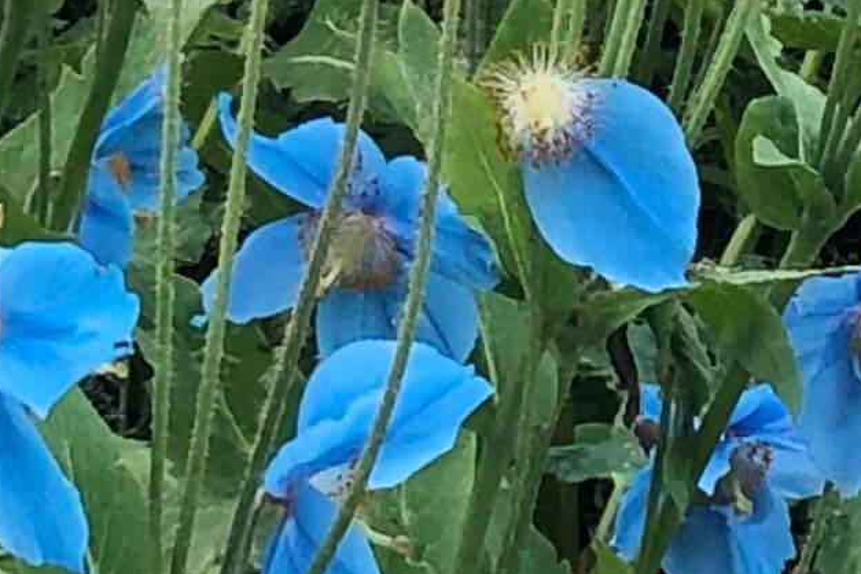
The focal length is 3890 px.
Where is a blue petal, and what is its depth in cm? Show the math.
Location: (621, 192)
Edge pixels: (614, 81), (626, 286)
Size in pixels = sqrt((626 - 614)**2 + (286 - 81)**2) = 205 px
True size ~ 4.3 cm
Depth = focal length * true size / size in pixels = 3890 * 4.3 / 205 = 81.6 cm
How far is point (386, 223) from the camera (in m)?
0.920
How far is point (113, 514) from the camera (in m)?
0.837
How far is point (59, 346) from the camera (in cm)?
75.8
